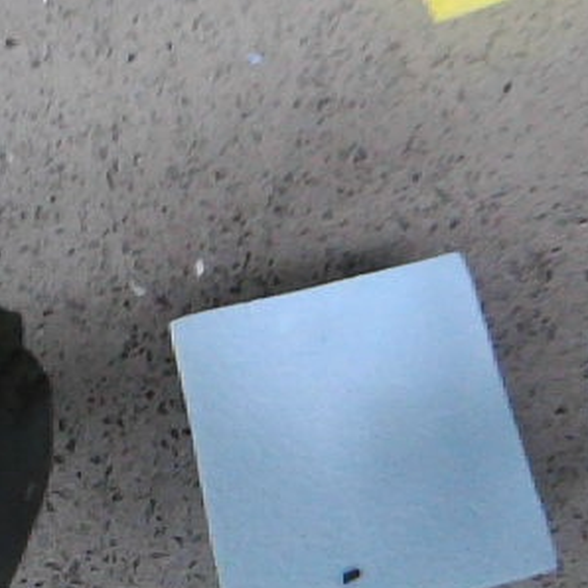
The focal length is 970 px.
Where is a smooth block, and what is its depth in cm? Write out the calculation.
Pixel: (367, 476)
Edge pixels: (204, 491), (512, 414)
Size in the image = √((512 − 204)² + (491 − 414)²) = 317 px
Actual size ≈ 5.7 cm
Depth = focal length × actual size / size in the image = 970 × 5.7 / 317 = 17.4 cm
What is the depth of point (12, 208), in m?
0.24
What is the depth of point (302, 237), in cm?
24.8
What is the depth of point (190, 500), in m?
0.23
